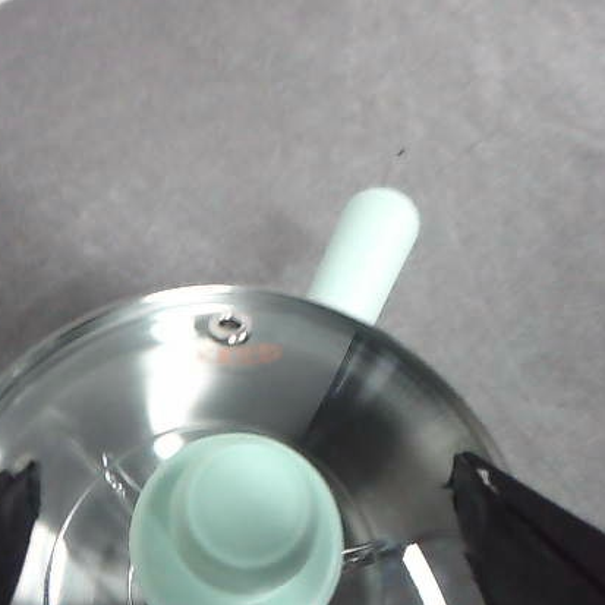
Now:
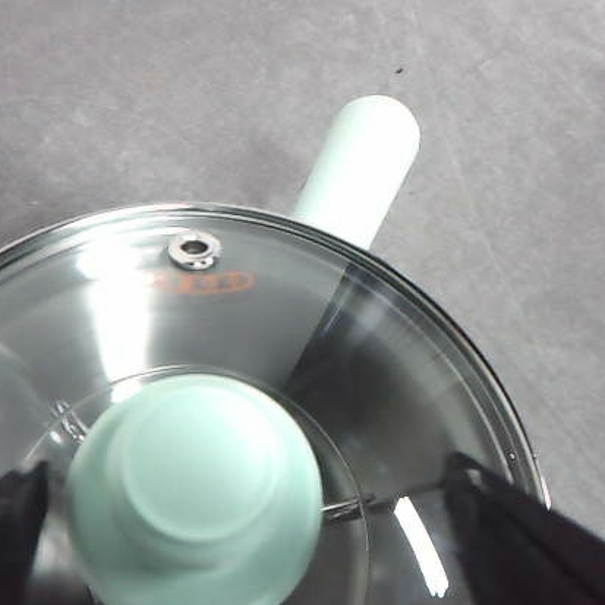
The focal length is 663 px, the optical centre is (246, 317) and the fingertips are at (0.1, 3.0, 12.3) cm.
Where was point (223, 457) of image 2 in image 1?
[267, 501]
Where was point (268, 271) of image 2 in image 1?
[292, 343]
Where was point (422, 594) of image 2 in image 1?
out of view
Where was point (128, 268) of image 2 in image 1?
[173, 342]
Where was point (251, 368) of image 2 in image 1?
[274, 426]
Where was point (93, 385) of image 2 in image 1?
[136, 440]
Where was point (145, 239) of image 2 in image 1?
[188, 318]
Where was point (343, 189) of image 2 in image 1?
[353, 270]
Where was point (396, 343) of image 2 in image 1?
[401, 403]
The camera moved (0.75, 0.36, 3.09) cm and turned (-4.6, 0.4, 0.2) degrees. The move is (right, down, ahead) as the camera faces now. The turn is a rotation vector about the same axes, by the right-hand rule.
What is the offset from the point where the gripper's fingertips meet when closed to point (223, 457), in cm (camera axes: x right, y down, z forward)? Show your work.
Match in image 1: (267, 501)
Lens distortion: small
With the camera's turn undone = (267, 501) rotated by (4.6, -0.4, -0.2) degrees = (263, 445)
Disparity in x = 263 - 223 = 40 px
Pixels from centre = 263 - 246 = 17 px
Depth = (focal length × move right - pixels from centre × move ahead) / disparity = (663 × 0.75 - 17 × 3.09) / 40 = (497.25 - 52.53) / 40 = 444.72 / 40 = 11.1 cm
Right of the camera = (x - centre x) × depth / focal length = (223 - 246) × 11.1 / 663 = -0.4 cm
Down from the camera = (y - centre y) × depth / focal length = (457 - 317) × 11.1 / 663 = 2.3 cm
From the fingertips = (right, down, depth) - fingertips = (-0.4, 2.3, 11.1) - (0.1, 3.0, 12.3) = (-0.5, -0.7, -1.2) cm
Between the fingers? maybe
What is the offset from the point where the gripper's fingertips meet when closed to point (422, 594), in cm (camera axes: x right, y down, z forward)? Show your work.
Match in image 1: out of view, so can't triangulate
Depth by eye ≈ 15.9 cm
Right of the camera = (x - centre x) × depth / focal length = (422 - 246) × 15.9 / 663 = 4.2 cm
Down from the camera = (y - centre y) × depth / focal length = (594 - 317) × 15.9 / 663 = 6.6 cm
From the fingertips = (right, down, depth) - fingertips = (4.2, 6.6, 15.9) - (0.1, 3.0, 12.3) = (4.1, 3.6, 3.6) cm
Between the fingers? no
